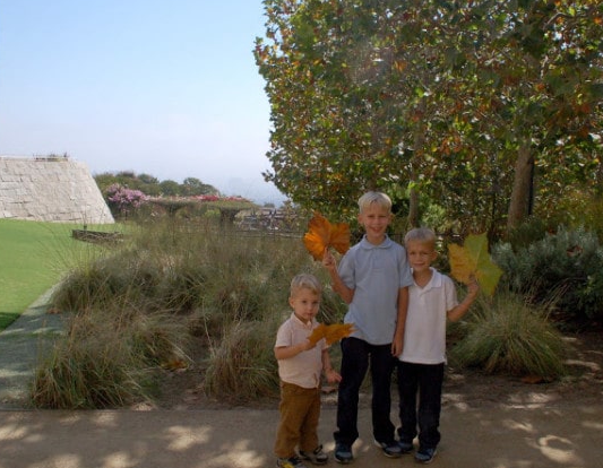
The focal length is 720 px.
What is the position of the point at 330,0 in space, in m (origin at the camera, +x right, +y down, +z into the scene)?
(0.36, -2.88, 8.94)

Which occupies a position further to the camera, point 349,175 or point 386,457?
point 349,175

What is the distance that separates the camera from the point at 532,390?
5.50m

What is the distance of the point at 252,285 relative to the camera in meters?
7.76

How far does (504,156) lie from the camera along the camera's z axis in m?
9.00

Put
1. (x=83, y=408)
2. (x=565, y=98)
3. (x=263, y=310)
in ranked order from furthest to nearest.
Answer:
1. (x=263, y=310)
2. (x=565, y=98)
3. (x=83, y=408)

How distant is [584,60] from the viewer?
230 inches

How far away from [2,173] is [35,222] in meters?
7.86

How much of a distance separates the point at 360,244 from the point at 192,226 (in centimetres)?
636

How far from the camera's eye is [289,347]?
3790 millimetres

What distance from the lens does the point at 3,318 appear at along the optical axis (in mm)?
7527

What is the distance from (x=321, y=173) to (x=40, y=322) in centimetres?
639

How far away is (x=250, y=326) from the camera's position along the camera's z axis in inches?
233

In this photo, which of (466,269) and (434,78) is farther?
(434,78)

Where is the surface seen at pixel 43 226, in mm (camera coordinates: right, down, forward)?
(-6778, -193, 18857)

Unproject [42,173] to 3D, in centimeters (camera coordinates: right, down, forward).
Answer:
(-1070, -250, 2965)

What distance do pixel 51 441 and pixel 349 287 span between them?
1.95m

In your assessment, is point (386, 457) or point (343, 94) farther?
point (343, 94)

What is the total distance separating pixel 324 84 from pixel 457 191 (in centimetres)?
344

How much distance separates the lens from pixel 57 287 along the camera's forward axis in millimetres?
8218

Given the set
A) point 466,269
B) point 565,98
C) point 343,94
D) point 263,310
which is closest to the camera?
point 466,269

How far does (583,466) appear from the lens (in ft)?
13.1

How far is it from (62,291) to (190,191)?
3909cm
